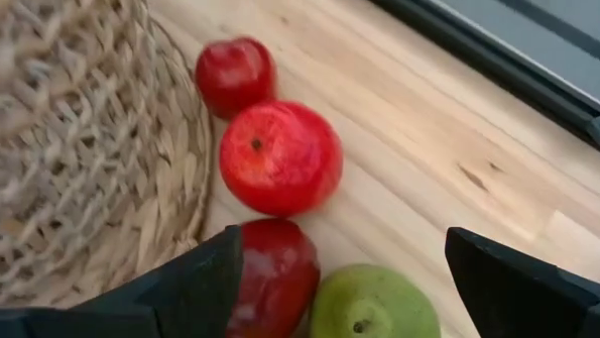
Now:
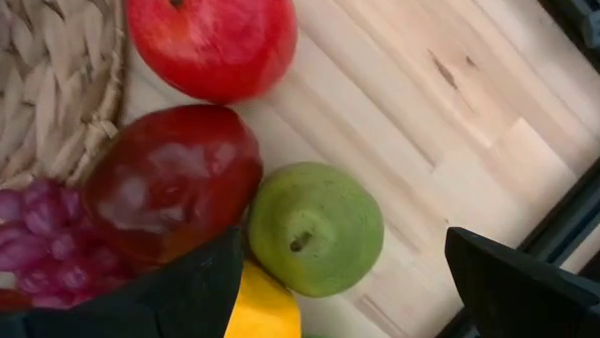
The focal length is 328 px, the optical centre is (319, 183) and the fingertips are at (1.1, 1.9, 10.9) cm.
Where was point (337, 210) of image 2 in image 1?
[391, 300]
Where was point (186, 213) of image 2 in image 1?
[257, 309]
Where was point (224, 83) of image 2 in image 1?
[288, 199]
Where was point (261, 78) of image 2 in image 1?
[316, 193]
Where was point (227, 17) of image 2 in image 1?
[292, 151]
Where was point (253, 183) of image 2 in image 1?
[312, 285]
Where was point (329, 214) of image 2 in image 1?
[384, 302]
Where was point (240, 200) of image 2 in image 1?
[302, 299]
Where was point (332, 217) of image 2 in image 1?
[387, 305]
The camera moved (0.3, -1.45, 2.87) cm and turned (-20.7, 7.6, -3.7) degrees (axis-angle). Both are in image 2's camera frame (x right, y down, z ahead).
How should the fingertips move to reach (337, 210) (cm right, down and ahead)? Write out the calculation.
Match in image 1: (391, 300)
Lens distortion: small
With the camera's turn undone = (391, 300) rotated by (20.7, -7.6, 3.7) degrees = (340, 179)
Parallax in y = 179 − 210 = -31 px
Pixels from centre = 179 − 183 = -4 px
Depth = (focal length × move down − pixels from centre × move ahead) / parallax = (328 × (-1.45) − (-4) × 2.87) / (-31) = (-475.6 − (-11.48)) / (-31) = -464.12 / (-31) = 15.0 cm
Right of the camera = (x − centre x) × depth / focal length = (337 − 319) × 15.0 / 328 = 0.8 cm
Down from the camera = (y − centre y) × depth / focal length = (210 − 183) × 15.0 / 328 = 1.2 cm
Offset = (right, down, depth) − fingertips = (0.8, 1.2, 15.0) − (1.1, 1.9, 10.9) = (-0.3, -0.7, 4.1) cm
Would closing now pinch that exact spot? no
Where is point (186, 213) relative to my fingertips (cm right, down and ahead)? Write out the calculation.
Match in image 1: (257, 309)
Lens distortion: small
With the camera's turn undone = (257, 309) rotated by (20.7, -7.6, 3.7) degrees = (212, 181)
Parallax in y = 181 − 213 = -32 px
Pixels from centre = 181 − 183 = -2 px
Depth = (focal length × move down − pixels from centre × move ahead) / parallax = (328 × (-1.45) − (-2) × 2.87) / (-32) = (-475.6 − (-5.74)) / (-32) = -469.86 / (-32) = 14.7 cm
Right of the camera = (x − centre x) × depth / focal length = (186 − 319) × 14.7 / 328 = -6.0 cm
Down from the camera = (y − centre y) × depth / focal length = (213 − 183) × 14.7 / 328 = 1.3 cm
Offset = (right, down, depth) − fingertips = (-6.0, 1.3, 14.7) − (1.1, 1.9, 10.9) = (-7.1, -0.6, 3.8) cm
Would closing now pinch that exact spot? no
